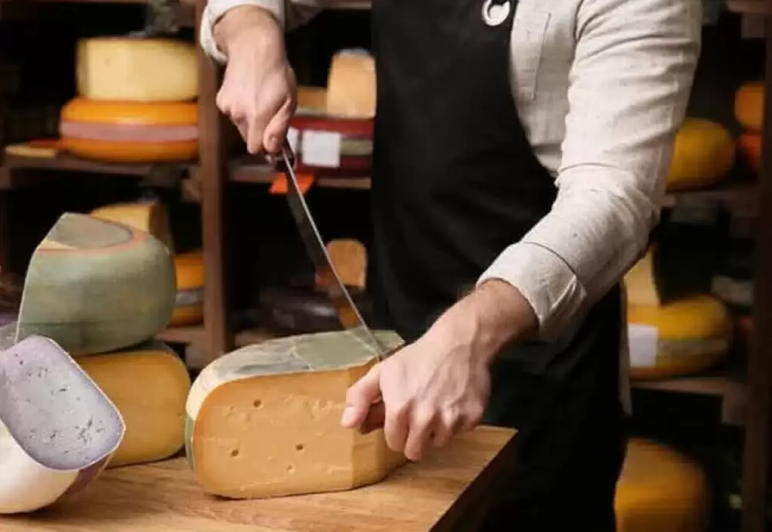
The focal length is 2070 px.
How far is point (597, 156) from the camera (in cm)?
220.4
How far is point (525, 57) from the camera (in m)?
2.448
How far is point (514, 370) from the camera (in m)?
2.564
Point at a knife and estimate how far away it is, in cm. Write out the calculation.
Position in the image: (325, 261)
Edge pixels: (283, 147), (379, 360)
Size in the image = √((379 − 283)² + (360 − 147)²) = 234 px
Physical size ≈ 25.6 cm
Depth = focal length × physical size / size in the image = 2070 × 25.6 / 234 = 226.5 cm
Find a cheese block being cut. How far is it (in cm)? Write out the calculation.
Position in the image: (284, 419)
Edge pixels: (185, 442), (401, 342)
Size in the image = √((401 − 185)² + (442 − 342)²) = 238 px
Physical size ≈ 25.3 cm
Depth = focal length × physical size / size in the image = 2070 × 25.3 / 238 = 220.0 cm
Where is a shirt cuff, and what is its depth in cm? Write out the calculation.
Position in the image: (540, 285)
Edge pixels: (505, 249), (574, 319)
Size in the image = √((574 − 505)² + (319 − 249)²) = 98 px
Physical size ≈ 10.0 cm
Depth = focal length × physical size / size in the image = 2070 × 10.0 / 98 = 211.2 cm
